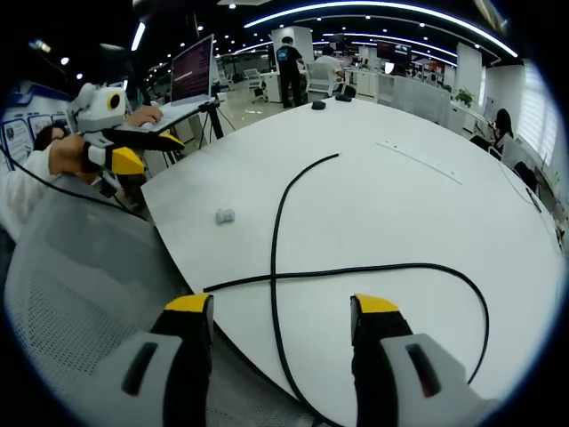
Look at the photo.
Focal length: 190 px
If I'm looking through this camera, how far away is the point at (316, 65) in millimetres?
2178 millimeters.
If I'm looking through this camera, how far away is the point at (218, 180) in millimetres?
418 millimeters.
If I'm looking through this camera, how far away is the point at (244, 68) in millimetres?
4446 millimeters.
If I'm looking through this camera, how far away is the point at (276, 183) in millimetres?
382 millimeters.
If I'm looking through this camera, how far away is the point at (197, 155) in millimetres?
536 millimeters.
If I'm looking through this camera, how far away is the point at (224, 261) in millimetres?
265 millimeters.
